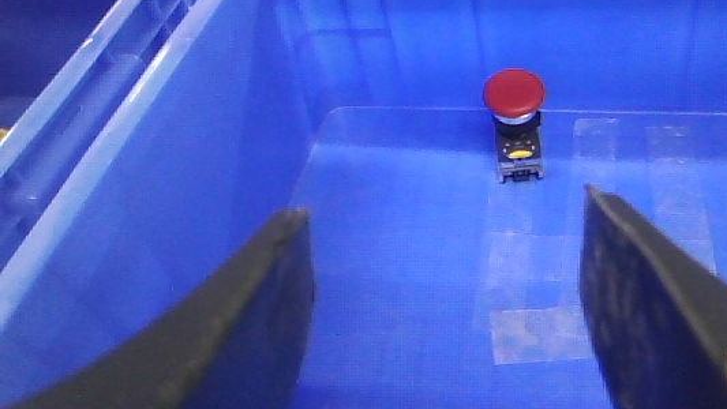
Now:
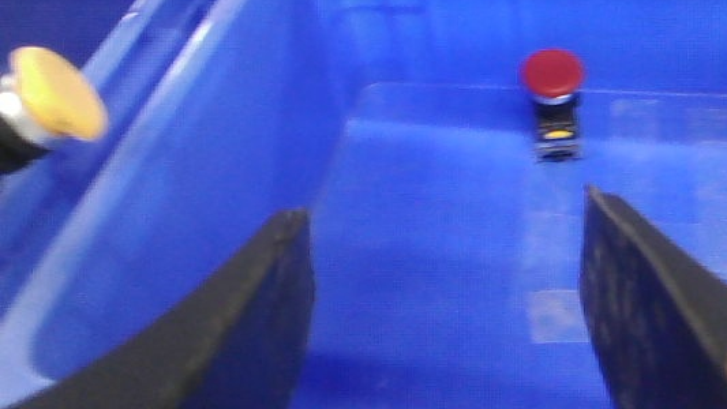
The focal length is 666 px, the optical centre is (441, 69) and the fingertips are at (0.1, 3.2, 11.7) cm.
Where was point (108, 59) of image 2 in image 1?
[64, 85]
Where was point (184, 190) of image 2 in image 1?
[142, 217]
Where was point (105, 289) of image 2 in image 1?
[54, 322]
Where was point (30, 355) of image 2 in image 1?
out of view
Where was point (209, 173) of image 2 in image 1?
[168, 199]
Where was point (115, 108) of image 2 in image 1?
[71, 134]
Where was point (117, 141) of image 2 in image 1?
[73, 165]
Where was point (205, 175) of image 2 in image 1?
[164, 200]
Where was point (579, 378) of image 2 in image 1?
[535, 398]
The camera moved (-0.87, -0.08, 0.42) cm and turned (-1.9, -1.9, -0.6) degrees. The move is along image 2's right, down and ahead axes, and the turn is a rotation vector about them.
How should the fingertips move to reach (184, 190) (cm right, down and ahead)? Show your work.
Same point in image 1: (142, 217)
Lens distortion: small
Without the rotation = (142, 217) rotated by (1.9, 1.9, 0.6) degrees = (169, 189)
Shift in x = 169 - 184 = -15 px
Pixels from centre = 169 - 441 = -272 px
Depth = (focal length * move right - pixels from centre * move ahead) / shift = (666 * (-0.87) - (-272) * 0.42) / (-15) = (-579.42 - (-114.24)) / (-15) = -465.18 / (-15) = 31.0 cm
Right of the camera = (x - centre x) * depth / focal length = (184 - 441) * 31.0 / 666 = -12.0 cm
Down from the camera = (y - centre y) * depth / focal length = (190 - 69) * 31.0 / 666 = 5.6 cm
Offset = (right, down, depth) - fingertips = (-12.0, 5.6, 31.0) - (0.1, 3.2, 11.7) = (-12.1, 2.4, 19.3) cm
Is that point where the fingertips would close? no
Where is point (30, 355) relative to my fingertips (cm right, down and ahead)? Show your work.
Same point in image 1: out of view, so can't triangulate
Depth by eye ≈ 23.4 cm
Right of the camera ≈ -14.3 cm
Down from the camera ≈ 9.9 cm
Offset = (right, down, depth) - fingertips = (-14.3, 9.9, 23.4) - (0.1, 3.2, 11.7) = (-14.4, 6.7, 11.7) cm
Is that point where the fingertips would close? no
